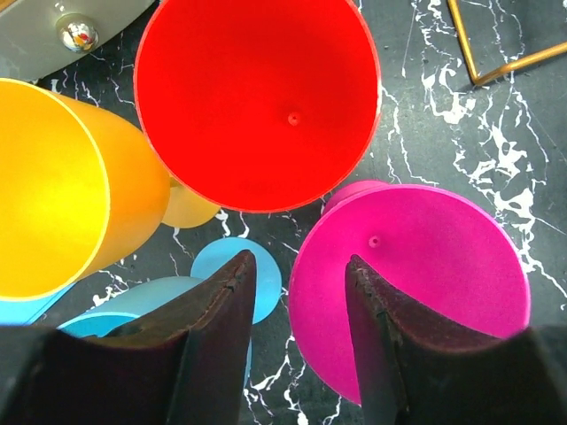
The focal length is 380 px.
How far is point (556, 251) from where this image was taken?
0.27 m

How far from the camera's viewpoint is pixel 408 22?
270 mm

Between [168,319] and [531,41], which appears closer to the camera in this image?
[168,319]

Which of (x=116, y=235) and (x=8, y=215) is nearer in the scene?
(x=116, y=235)

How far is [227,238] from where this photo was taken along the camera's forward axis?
308 millimetres

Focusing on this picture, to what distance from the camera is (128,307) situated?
0.504 feet

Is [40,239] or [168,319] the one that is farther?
[40,239]

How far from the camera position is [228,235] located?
30.9 centimetres

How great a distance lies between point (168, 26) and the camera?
13.5 centimetres

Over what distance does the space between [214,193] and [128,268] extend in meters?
0.22

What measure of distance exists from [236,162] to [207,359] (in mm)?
102

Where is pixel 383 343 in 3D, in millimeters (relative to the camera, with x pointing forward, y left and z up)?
(83, -22, -29)

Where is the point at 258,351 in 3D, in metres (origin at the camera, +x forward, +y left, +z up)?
(0.318, 0.021, -0.116)

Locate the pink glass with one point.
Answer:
(419, 266)

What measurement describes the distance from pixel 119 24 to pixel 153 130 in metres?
0.18

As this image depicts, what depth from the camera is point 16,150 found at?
0.600 ft

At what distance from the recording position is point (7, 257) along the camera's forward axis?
0.17 meters

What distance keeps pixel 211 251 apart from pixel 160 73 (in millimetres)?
188
